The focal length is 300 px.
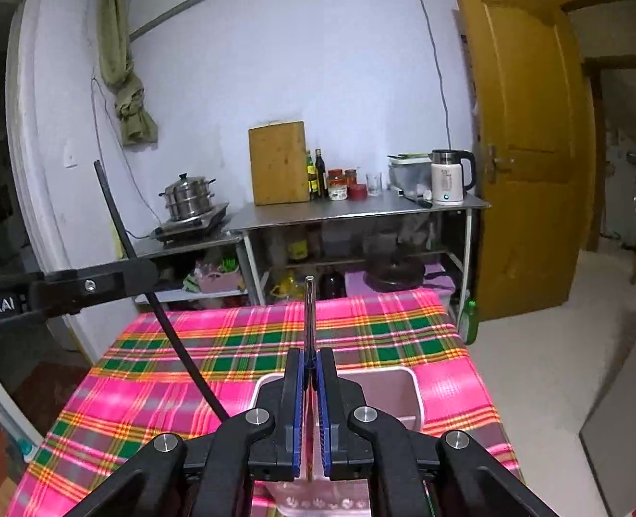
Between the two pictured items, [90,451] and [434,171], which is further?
[434,171]

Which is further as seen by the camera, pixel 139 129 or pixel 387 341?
pixel 139 129

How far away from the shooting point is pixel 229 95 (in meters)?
1.43

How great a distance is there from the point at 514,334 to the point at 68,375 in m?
2.86

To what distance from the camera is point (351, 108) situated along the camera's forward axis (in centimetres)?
144.4

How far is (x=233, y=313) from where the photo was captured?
64.1cm

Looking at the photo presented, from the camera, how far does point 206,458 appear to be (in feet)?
0.18

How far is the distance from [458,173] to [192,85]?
4.837 feet

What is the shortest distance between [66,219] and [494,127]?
1.99m

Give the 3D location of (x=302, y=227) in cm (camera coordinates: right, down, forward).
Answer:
(-8.2, -16.3, 157.4)

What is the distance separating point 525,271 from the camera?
1.37 meters

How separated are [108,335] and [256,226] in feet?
3.14

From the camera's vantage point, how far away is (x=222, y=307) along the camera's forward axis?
143.4cm

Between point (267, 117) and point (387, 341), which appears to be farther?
point (267, 117)

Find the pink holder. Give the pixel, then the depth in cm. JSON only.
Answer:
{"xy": [397, 394], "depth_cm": 25.8}

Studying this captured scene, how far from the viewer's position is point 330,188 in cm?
151.9

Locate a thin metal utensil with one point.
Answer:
(309, 317)

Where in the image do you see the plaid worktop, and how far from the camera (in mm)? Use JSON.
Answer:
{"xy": [212, 346], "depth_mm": 540}

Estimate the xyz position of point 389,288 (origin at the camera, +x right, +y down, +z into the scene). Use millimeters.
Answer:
(333, 137, 1350)

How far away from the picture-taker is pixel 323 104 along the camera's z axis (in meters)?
1.44
